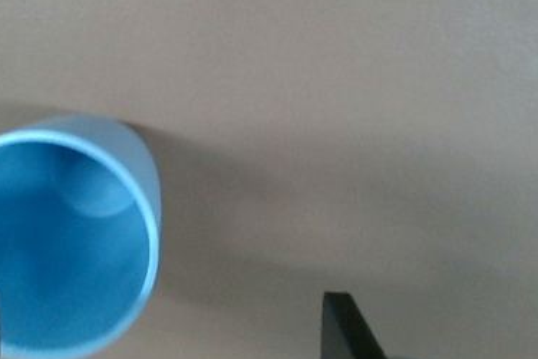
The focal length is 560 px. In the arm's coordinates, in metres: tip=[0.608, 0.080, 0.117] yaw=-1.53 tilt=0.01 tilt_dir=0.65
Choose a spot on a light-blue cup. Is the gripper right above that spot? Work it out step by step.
Light-blue cup: pixel (43, 216)
Where the gripper would land: (180, 195)
Offset right in the picture: about -0.065 m
Offset up in the picture: about -0.004 m
Picture right, in the arm's axes = (cos(yaw), sin(yaw)) = (cos(-1.53), sin(-1.53)) = (0.041, -0.999)
Picture up, in the arm's axes = (-sin(yaw), cos(yaw)) = (0.999, 0.041)
Move = offset right * picture right + offset up * picture up = -0.065 * (0.041, -0.999) + (-0.004) * (0.999, 0.041) = (-0.007, 0.065) m
Goal = tip + move = (0.608, 0.080) + (-0.007, 0.065) = (0.601, 0.145) m
Distance to move = sqrt((-0.007)^2 + 0.065^2) = 0.065 m
Lined up (within 0.02 m)? 0.065 >= 0.02, so no
